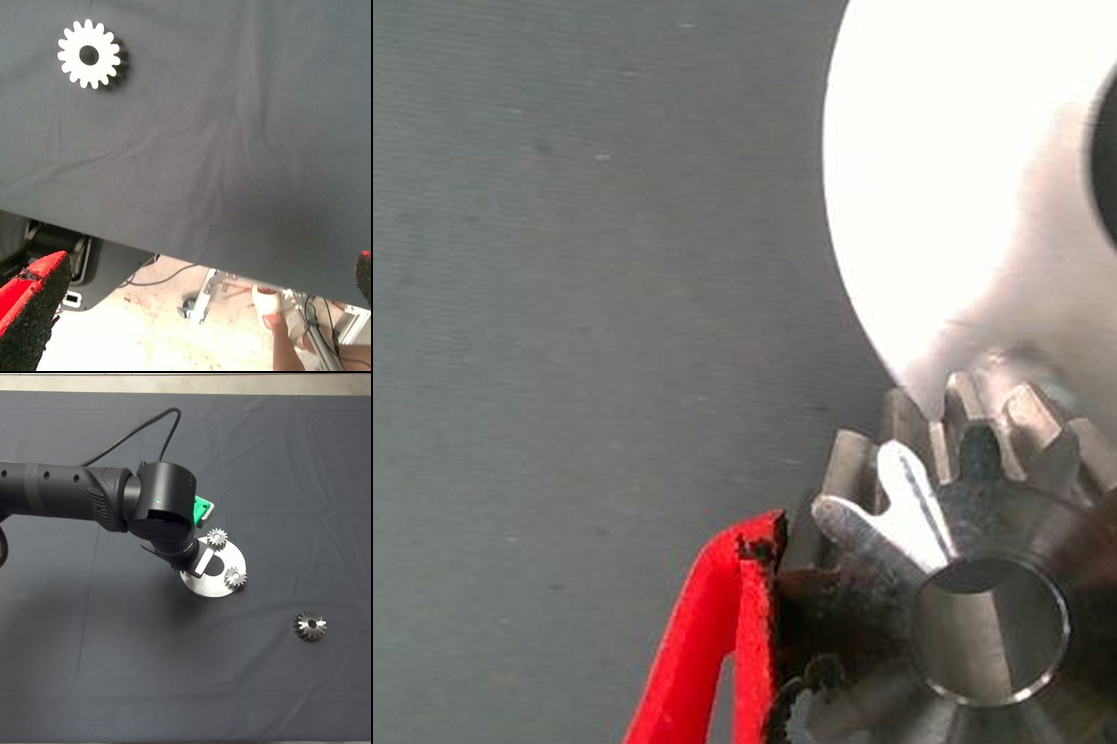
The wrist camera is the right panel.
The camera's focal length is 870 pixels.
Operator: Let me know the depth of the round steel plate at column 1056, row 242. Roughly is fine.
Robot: 146 millimetres
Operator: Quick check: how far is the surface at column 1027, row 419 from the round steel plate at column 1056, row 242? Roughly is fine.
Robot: 69 millimetres
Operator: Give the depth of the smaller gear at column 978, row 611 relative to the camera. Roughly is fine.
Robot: 82 millimetres
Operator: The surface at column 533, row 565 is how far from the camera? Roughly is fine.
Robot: 182 millimetres
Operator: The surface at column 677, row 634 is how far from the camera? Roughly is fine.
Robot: 81 millimetres
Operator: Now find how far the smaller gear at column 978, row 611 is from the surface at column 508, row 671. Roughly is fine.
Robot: 133 millimetres
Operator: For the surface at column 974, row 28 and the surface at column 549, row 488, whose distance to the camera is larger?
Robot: the surface at column 549, row 488
